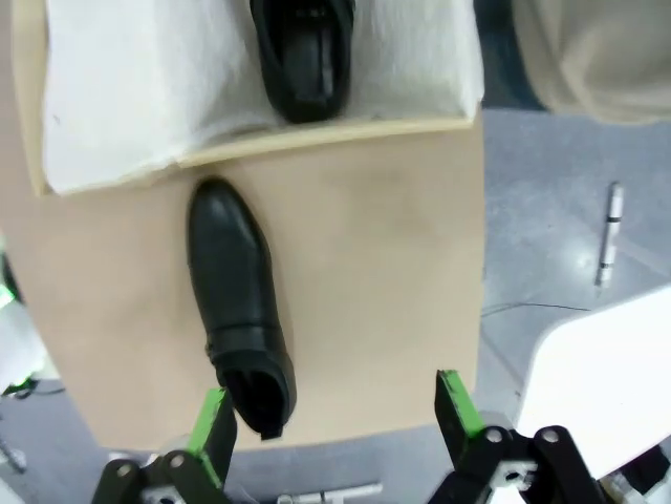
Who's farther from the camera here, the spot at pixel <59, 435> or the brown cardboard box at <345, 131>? the spot at pixel <59, 435>
